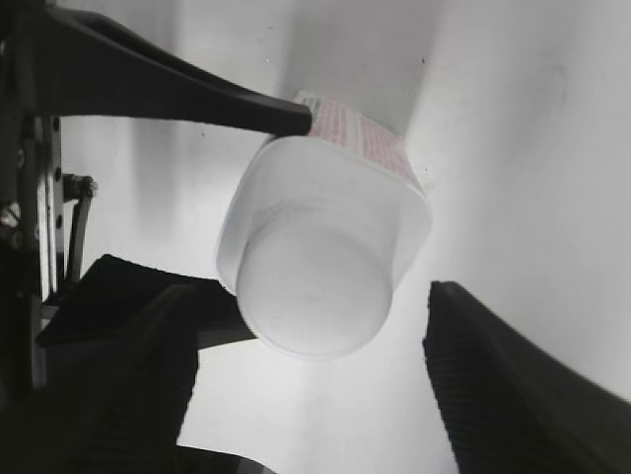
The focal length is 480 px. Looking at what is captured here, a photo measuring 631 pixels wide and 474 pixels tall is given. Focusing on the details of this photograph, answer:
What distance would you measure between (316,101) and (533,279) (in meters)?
0.144

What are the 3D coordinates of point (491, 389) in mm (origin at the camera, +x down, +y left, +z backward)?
(30, -30, -85)

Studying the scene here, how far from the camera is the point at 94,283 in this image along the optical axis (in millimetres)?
156

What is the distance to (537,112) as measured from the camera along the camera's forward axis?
0.698ft

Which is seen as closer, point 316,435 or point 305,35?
point 305,35

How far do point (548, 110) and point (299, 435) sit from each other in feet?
0.764

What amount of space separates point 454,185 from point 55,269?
0.553 ft

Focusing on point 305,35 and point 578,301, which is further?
point 578,301

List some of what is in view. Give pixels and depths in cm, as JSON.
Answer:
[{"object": "cap", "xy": [315, 281], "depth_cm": 11.6}]

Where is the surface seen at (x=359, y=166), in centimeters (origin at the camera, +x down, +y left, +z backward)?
(-1.5, -1.2, -13.4)

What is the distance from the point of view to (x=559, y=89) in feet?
0.683

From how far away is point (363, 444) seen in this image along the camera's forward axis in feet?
0.988

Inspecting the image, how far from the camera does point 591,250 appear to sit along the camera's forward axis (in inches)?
9.30

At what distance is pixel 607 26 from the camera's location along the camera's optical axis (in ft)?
0.645

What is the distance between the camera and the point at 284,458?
1.026 ft

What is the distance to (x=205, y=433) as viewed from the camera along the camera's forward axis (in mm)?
310

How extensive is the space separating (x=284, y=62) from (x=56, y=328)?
0.140 metres

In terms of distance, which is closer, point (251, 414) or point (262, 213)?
point (262, 213)
